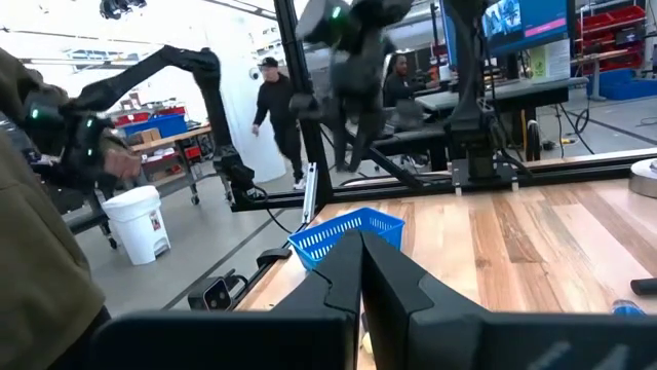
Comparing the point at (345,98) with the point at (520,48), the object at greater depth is the point at (520,48).
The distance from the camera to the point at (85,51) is 398cm.
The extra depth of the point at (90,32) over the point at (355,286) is 387cm.
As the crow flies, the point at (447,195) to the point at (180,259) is 259cm.
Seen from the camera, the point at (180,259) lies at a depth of 276cm.
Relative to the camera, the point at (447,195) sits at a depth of 72cm.
